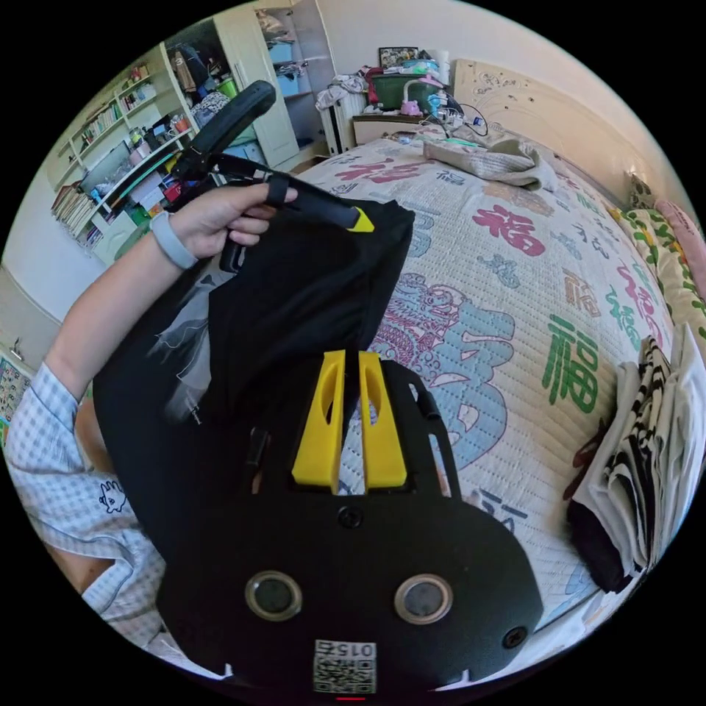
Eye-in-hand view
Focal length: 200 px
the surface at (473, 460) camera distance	0.137 meters
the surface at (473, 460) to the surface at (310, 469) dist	0.141 meters
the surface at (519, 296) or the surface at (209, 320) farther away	The surface at (209, 320)
